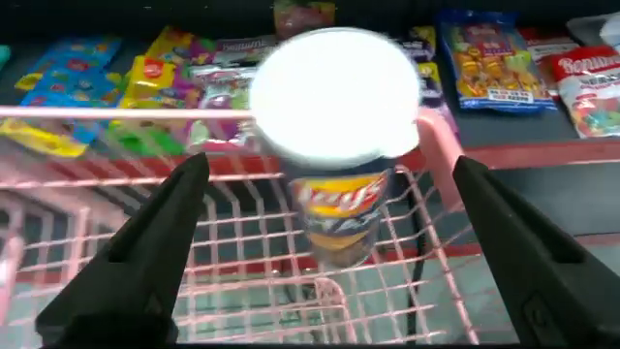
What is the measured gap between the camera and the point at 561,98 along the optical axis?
0.539 m

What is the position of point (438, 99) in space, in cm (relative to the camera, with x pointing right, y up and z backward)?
(21.1, 12.7, -51.5)

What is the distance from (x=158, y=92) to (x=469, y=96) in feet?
1.619

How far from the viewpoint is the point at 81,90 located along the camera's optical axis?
0.498 metres

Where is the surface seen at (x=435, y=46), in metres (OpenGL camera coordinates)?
(0.231, 0.240, -0.576)

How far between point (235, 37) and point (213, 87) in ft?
0.481

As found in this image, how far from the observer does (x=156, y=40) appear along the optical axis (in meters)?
0.567

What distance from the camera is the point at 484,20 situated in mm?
594

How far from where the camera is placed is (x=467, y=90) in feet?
1.660

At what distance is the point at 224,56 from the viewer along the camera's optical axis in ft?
1.833

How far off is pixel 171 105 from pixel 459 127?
45.3 cm

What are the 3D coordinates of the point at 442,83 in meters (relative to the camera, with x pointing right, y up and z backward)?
(0.229, 0.160, -0.541)

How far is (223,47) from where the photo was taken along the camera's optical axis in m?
0.573

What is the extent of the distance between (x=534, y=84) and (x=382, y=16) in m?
0.286

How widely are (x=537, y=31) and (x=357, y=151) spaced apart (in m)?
0.727

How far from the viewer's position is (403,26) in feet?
1.989

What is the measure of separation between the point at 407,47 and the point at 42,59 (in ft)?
2.065

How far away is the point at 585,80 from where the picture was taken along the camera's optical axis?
523mm
